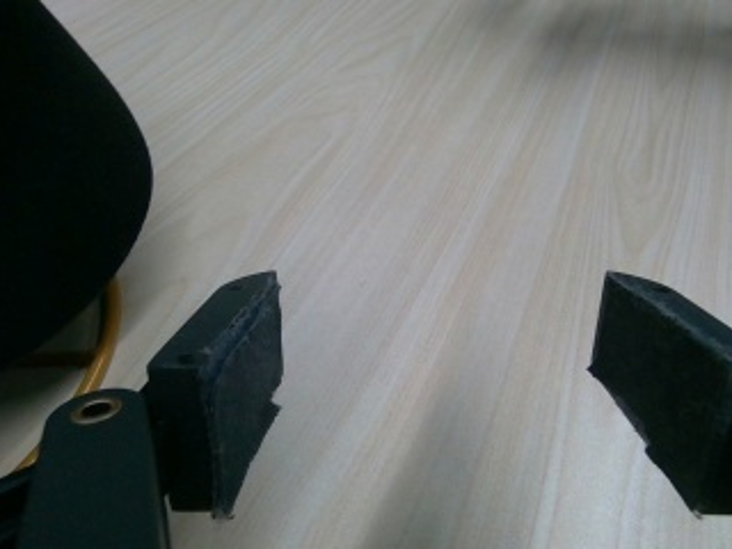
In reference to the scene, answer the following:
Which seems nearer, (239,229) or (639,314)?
(639,314)

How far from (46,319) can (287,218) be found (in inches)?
4.39

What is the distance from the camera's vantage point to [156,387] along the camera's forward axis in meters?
0.070

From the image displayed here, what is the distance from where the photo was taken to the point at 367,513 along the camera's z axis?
150mm

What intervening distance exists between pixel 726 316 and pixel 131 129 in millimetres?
239

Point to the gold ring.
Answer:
(108,332)

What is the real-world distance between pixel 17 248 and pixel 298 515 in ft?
0.350

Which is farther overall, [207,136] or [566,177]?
[207,136]

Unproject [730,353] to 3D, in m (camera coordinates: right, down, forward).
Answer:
(0.051, 0.011, 0.066)

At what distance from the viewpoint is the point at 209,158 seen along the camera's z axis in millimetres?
257

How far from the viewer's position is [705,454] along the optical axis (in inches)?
2.70

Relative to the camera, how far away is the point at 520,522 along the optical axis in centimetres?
14.7

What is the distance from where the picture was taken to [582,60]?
324 mm

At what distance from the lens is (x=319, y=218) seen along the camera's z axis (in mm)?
230

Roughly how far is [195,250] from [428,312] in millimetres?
104

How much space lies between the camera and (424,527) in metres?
0.147

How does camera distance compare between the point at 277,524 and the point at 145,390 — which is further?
the point at 277,524

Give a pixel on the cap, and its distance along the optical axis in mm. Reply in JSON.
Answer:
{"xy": [8, 181], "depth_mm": 130}

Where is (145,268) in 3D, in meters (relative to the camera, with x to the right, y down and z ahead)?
(-0.091, -0.002, 0.212)
